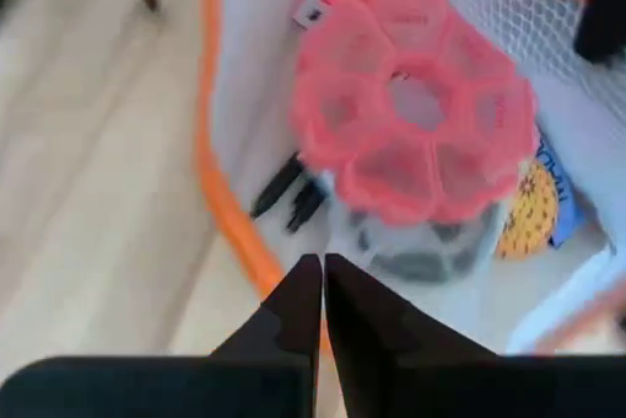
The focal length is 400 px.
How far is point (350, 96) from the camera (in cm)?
18.0
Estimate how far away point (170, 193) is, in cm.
21.3
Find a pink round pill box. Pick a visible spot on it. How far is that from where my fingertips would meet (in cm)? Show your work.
Where the fingertips would meet: pixel (322, 268), depth ≈ 10.9 cm
Pink round pill box: pixel (400, 55), depth ≈ 17.7 cm
Forward = object depth - fingertip depth = 17.7 - 10.9 = 6.8 cm
Right of the fingertips ≈ 4.2 cm
Down from the fingertips ≈ -8.3 cm
Straight-line distance = √(forward² + right² + down²) = √(6.8² + 4.2² + (-8.3)²) = 11.5 cm
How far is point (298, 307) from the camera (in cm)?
7.2
